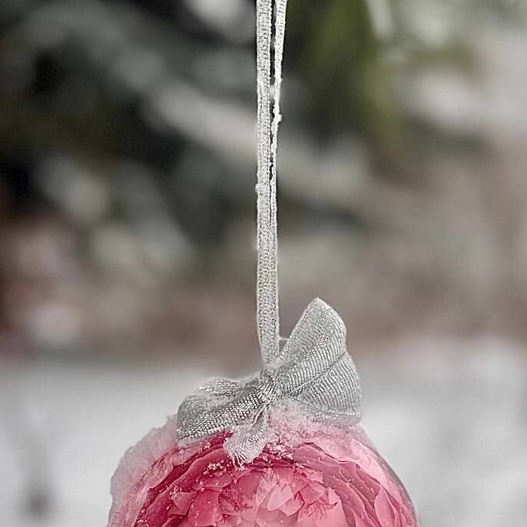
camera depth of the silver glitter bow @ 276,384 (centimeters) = 32.3
